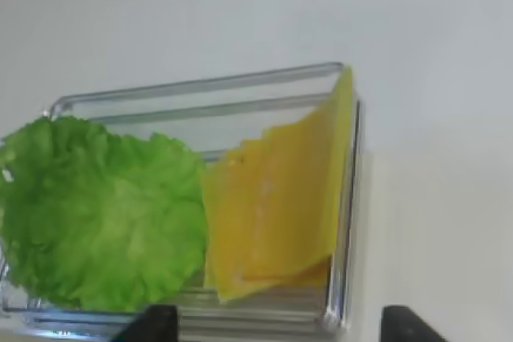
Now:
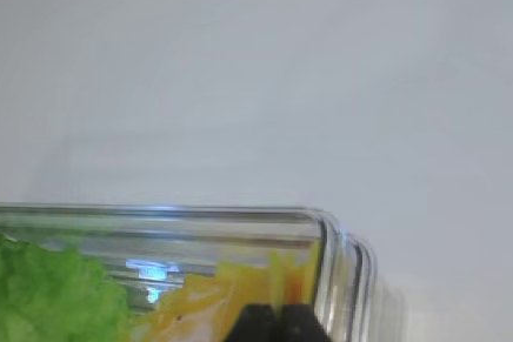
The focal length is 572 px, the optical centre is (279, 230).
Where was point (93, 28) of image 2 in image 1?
[135, 14]
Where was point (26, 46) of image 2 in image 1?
[74, 27]
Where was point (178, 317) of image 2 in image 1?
[242, 161]
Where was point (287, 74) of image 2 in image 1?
[292, 37]
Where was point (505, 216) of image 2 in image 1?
[431, 103]
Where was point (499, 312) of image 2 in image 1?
[430, 150]
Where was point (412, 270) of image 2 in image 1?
[380, 137]
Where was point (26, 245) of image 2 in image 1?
[122, 135]
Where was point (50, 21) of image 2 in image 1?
[95, 10]
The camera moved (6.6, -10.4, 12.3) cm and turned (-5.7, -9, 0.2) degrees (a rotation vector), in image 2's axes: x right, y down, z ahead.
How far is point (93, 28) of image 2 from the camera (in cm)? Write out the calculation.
Match in image 1: (135, 14)
Lens distortion: small
Corrected for the turn = (135, 14) rotated by (5.7, 9, -0.2) degrees = (223, -46)
Shift in x = 223 - 93 = 130 px
Pixels from centre = 223 - 279 = -56 px
Depth = (focal length * move right - pixels from centre * move ahead) / shift = (572 * 6.6 - (-56) * 12.3) / 130 = (3775.2 - (-688.8)) / 130 = 4464 / 130 = 34.3 cm
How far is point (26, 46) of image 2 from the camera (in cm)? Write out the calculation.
Match in image 1: (74, 27)
Lens distortion: small
Corrected for the turn = (74, 27) rotated by (5.7, 9, -0.2) degrees = (164, -29)
Shift in x = 164 - 26 = 138 px
Pixels from centre = 164 - 279 = -115 px
Depth = (focal length * move right - pixels from centre * move ahead) / shift = (572 * 6.6 - (-115) * 12.3) / 138 = (3775.2 - (-1414.5)) / 138 = 5189.7 / 138 = 37.6 cm
